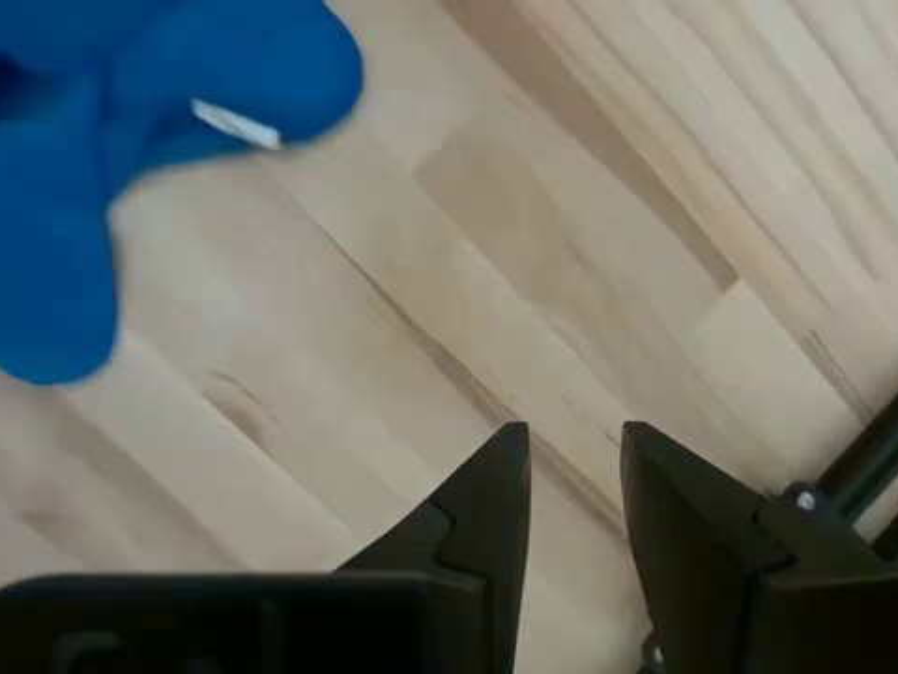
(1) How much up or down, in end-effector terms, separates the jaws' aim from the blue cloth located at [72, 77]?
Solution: 7.0 cm up
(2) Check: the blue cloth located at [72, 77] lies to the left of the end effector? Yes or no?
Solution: Yes
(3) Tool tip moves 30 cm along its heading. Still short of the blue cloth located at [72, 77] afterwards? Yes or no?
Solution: No
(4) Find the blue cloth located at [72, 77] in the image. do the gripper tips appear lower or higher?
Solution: Lower
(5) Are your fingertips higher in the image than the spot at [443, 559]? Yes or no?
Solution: Yes
